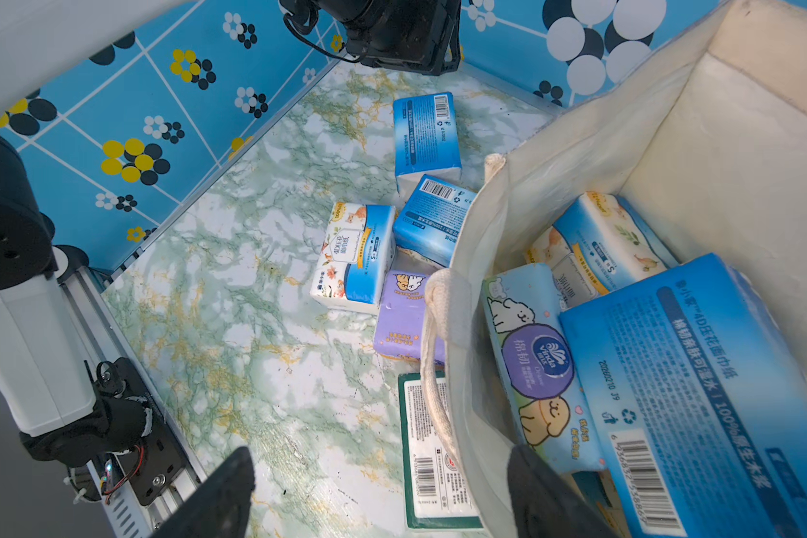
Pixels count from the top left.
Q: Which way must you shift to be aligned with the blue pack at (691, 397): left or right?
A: right
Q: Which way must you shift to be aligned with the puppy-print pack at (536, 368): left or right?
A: right
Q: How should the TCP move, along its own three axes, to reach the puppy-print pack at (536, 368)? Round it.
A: It's 5 inches right, 3 inches down and 5 inches forward in the gripper's frame.
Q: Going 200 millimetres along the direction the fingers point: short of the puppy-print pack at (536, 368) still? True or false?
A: false
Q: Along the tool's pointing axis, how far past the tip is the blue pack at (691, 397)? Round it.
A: Something like 3 inches.
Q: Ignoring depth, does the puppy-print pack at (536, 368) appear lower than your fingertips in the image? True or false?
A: False.
